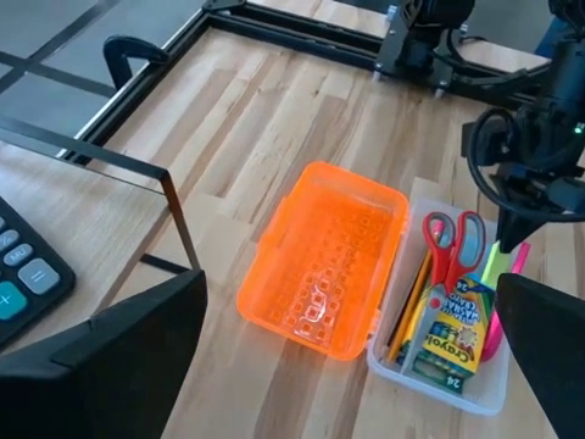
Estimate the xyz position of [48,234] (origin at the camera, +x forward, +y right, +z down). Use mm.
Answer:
(298, -175, 11)

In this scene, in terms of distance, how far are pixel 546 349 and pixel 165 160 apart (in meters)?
0.519

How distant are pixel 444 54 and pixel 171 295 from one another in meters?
0.661

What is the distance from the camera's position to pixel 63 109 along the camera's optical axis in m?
1.862

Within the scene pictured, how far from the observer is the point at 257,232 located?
0.481 meters

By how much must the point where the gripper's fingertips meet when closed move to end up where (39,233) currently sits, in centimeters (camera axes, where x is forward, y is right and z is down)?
(18.9, -20.0, -1.0)

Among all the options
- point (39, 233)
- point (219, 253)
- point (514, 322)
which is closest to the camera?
point (514, 322)

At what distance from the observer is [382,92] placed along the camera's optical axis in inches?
25.08

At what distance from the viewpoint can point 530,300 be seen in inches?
3.47

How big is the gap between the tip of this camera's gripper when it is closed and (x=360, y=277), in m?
0.349

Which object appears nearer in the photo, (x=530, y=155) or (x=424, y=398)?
(x=530, y=155)

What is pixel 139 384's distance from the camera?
7.6cm

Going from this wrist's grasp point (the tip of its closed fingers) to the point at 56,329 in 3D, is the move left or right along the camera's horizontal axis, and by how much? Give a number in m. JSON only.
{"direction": "left", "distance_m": 0.168}

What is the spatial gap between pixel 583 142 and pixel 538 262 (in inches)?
7.93

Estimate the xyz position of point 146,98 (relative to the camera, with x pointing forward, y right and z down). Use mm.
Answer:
(605, -215, -180)

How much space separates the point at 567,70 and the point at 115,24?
2.471m

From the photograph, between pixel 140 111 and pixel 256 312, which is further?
pixel 140 111

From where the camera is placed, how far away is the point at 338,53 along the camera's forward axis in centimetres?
66.9

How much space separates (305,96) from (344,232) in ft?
0.834

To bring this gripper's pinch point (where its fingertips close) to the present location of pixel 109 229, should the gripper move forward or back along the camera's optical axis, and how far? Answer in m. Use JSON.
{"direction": "forward", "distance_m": 0.195}

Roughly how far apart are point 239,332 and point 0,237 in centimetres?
22.1

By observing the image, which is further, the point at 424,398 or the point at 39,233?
the point at 424,398

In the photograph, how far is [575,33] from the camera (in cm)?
30.9

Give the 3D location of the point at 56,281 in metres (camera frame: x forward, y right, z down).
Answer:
(0.263, -0.150, 0.039)

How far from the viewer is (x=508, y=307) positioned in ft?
0.322

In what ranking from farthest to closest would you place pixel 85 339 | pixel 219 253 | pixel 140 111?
pixel 140 111, pixel 219 253, pixel 85 339

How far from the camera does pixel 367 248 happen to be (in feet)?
1.545
